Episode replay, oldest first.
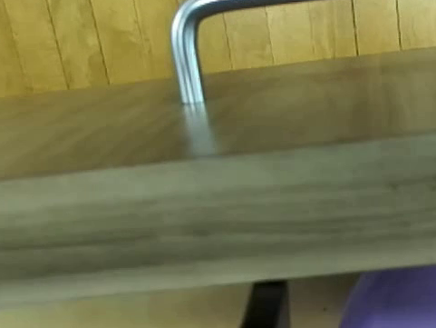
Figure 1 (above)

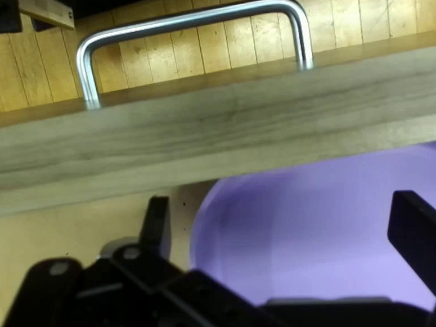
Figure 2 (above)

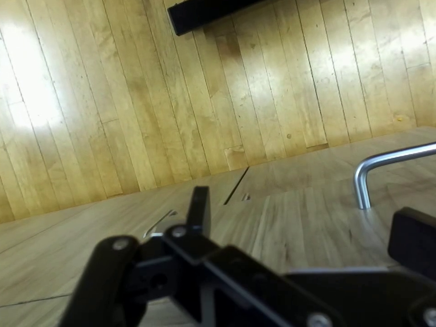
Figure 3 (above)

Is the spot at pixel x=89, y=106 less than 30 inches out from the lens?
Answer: No.
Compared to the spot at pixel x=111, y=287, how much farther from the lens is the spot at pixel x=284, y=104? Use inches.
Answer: About 35.6 inches.
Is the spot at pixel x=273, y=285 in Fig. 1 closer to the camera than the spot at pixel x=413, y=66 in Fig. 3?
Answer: Yes.
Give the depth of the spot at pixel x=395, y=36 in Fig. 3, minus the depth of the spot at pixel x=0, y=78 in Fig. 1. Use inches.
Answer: -7.1 inches.
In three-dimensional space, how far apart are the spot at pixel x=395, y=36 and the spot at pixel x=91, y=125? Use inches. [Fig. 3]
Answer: About 37.7 inches.
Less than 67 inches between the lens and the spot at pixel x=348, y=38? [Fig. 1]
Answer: Yes.
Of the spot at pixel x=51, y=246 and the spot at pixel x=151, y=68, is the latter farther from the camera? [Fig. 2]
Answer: Yes.
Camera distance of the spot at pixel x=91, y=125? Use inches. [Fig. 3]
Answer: About 43.7 inches.
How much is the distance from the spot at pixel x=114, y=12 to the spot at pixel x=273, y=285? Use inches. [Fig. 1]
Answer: About 36.7 inches.
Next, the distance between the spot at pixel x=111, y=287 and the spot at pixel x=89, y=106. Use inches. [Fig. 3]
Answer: About 43.3 inches.
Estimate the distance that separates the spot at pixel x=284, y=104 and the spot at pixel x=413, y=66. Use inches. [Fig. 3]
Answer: About 14.6 inches.
